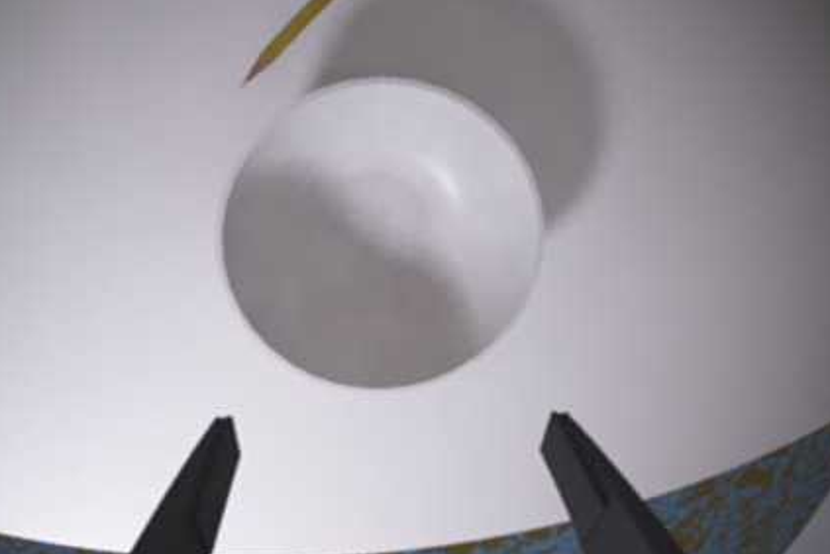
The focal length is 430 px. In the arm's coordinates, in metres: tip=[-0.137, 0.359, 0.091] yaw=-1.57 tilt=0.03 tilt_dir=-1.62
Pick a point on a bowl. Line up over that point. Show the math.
Bowl: at (379, 234)
Where the gripper would land: (367, 260)
Error right in the image ≈ 0.007 m
Error up in the image ≈ 0.015 m
Image right, in the arm's axes = (cos(yaw), sin(yaw)) = (cos(-1.57), sin(-1.57)) = (0.001, -1.000)
Image up, in the arm's axes = (-sin(yaw), cos(yaw)) = (1.000, 0.001)
Move = error right · image right + error up · image up = 0.007 · (0.001, -1.000) + 0.015 · (1.000, 0.001) = (0.015, -0.007) m
Target = tip + move = (-0.137, 0.359) + (0.015, -0.007) = (-0.122, 0.352) m
Distance to move = √(0.015² + (-0.007)²) = 0.017 m
Lined up before the move (within 0.02 m)? 0.017 < 0.02, so yes
